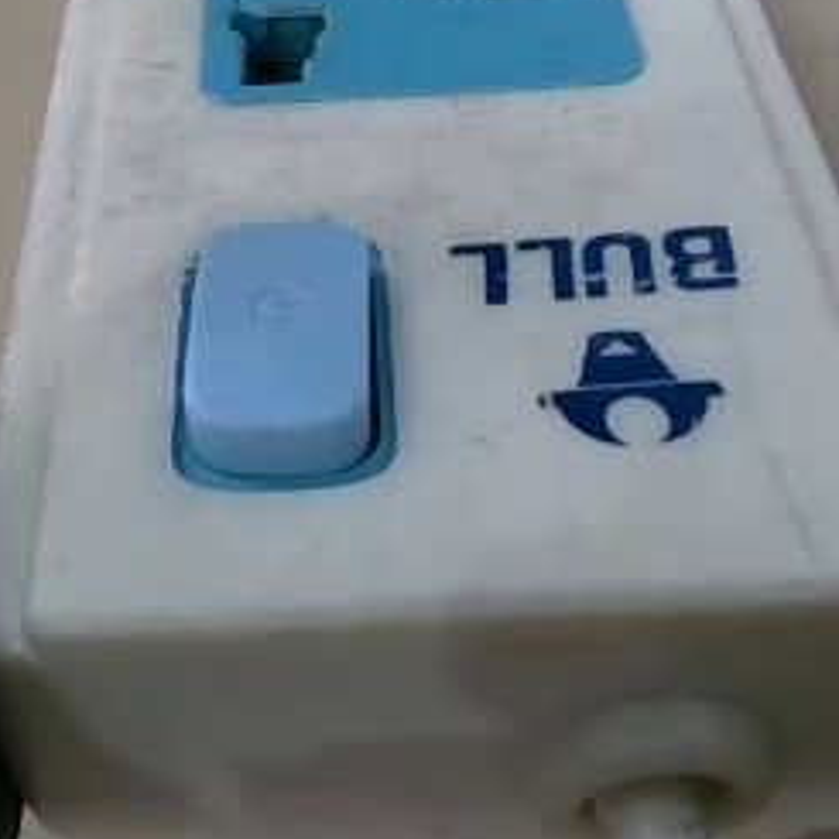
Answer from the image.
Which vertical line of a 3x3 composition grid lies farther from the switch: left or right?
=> right
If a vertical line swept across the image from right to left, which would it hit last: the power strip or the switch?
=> the switch
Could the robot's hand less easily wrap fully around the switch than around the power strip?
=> no
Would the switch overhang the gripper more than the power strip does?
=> no
